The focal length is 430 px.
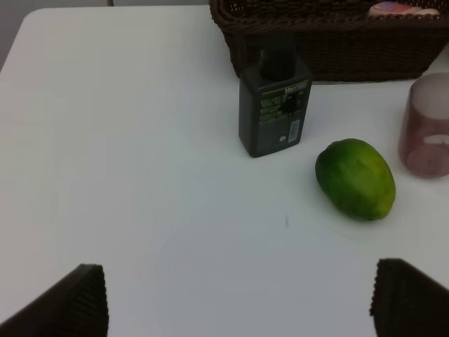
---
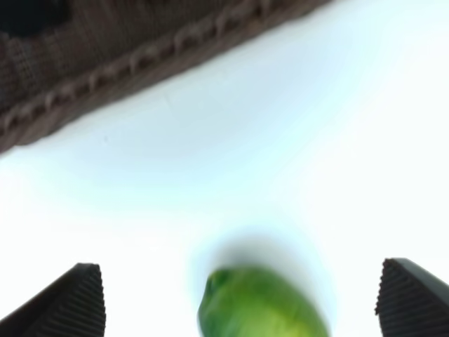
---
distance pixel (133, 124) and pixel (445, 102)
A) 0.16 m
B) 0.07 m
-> A
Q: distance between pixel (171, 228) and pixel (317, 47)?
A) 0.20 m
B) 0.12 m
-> B
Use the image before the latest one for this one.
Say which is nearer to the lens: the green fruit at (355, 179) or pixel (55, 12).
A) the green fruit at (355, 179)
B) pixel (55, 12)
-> A
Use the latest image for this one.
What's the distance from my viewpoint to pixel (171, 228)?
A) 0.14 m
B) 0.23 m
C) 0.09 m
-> B
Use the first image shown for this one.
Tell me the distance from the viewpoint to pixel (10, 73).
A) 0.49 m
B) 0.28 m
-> A
